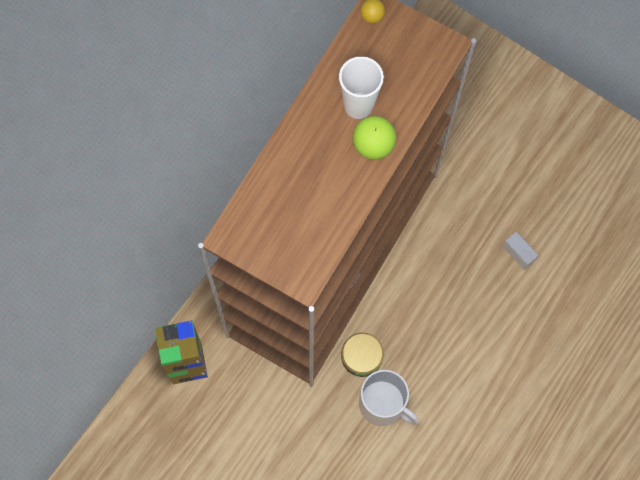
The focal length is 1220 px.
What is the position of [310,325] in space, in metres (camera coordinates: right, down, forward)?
(-0.015, 0.135, 1.926)

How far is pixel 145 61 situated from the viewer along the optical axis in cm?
349.5

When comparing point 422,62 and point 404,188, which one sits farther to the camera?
point 404,188

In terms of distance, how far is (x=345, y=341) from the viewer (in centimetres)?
243.9

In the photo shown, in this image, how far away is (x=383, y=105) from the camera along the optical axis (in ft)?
6.347

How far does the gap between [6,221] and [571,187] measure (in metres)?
1.592

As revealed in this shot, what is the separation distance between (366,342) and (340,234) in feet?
1.988

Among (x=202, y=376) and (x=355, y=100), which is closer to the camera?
(x=355, y=100)

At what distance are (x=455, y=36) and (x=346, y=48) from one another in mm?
177

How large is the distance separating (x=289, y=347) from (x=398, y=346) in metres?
0.277

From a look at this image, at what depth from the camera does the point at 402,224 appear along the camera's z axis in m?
2.534

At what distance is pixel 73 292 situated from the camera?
10.806 ft

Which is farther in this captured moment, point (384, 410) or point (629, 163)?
point (629, 163)

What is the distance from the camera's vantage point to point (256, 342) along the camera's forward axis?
245.9cm

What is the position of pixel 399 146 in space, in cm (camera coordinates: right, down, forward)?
(12.4, -14.6, 191.4)

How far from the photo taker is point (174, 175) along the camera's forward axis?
11.135 feet

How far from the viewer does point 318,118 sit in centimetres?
192.7
